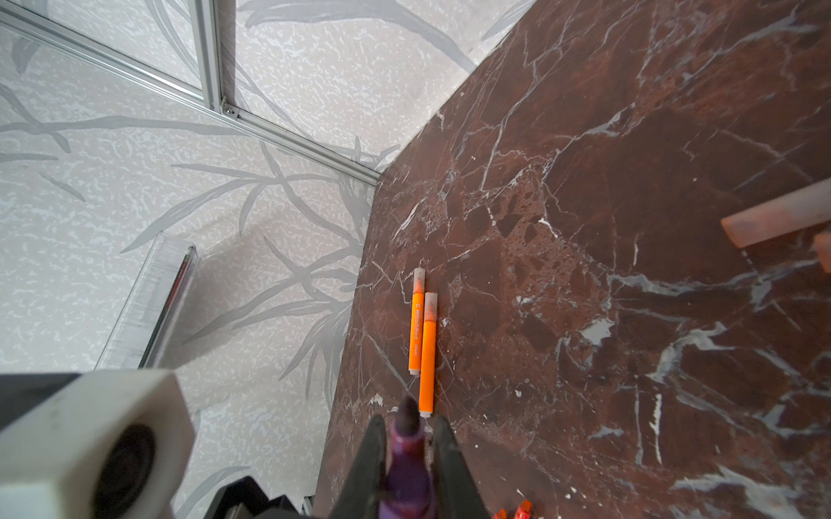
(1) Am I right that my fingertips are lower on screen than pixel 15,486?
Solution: No.
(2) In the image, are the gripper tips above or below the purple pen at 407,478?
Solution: In the image, the gripper tips are above the purple pen at 407,478.
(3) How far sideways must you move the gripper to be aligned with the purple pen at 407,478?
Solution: Just about 0.2 centimetres right.
